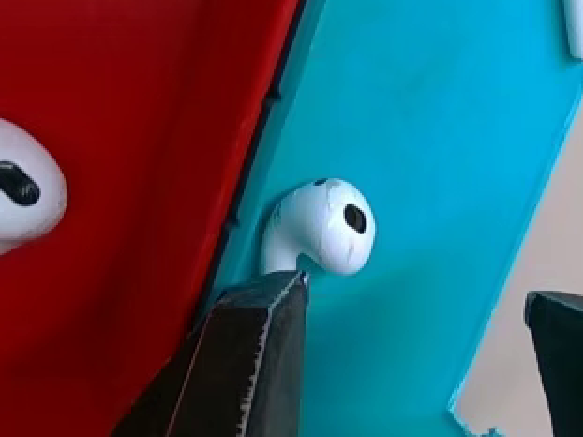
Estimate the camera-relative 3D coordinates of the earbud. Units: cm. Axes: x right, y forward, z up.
(-0.7, 11.1, 0.6)

